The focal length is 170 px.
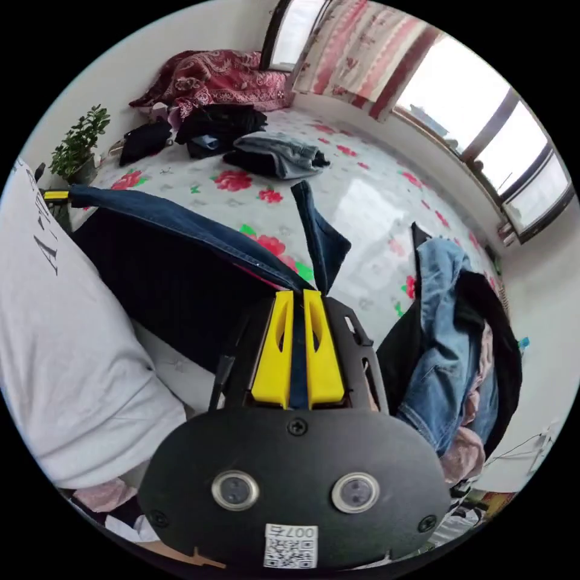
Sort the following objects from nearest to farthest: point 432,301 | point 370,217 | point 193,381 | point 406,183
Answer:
1. point 193,381
2. point 432,301
3. point 370,217
4. point 406,183

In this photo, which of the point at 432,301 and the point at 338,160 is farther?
the point at 338,160

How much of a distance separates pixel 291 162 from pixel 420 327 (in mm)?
794

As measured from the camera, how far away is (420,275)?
2.037 feet

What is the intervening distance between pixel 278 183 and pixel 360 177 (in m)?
0.538

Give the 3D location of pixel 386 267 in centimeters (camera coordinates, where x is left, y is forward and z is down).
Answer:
(-36.4, 59.1, -11.0)

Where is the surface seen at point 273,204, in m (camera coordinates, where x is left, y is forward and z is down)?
(0.068, 0.584, -0.344)

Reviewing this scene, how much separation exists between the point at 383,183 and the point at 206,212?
1045mm

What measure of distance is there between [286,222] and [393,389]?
63.9 centimetres

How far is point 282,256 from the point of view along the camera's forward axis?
0.507 m

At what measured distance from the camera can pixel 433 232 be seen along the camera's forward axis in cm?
80.6

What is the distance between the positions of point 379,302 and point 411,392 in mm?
296

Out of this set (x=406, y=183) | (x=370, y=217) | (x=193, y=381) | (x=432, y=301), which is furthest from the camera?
(x=406, y=183)

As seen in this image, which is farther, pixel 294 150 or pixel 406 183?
pixel 406 183

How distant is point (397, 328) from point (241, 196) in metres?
0.736

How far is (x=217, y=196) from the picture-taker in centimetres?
55.0

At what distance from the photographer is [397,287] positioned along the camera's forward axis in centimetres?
56.9

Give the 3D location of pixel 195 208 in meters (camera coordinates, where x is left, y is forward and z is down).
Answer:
(0.349, 0.510, -0.319)

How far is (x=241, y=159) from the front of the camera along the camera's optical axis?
61.6 centimetres

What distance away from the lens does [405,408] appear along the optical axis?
1.062ft

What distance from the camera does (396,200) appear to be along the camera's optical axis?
82.0cm

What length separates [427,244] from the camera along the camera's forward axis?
2.088ft

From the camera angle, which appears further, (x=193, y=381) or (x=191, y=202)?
(x=191, y=202)
